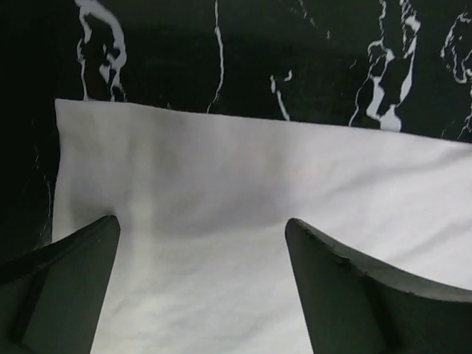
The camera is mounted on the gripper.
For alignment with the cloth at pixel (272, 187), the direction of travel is right.
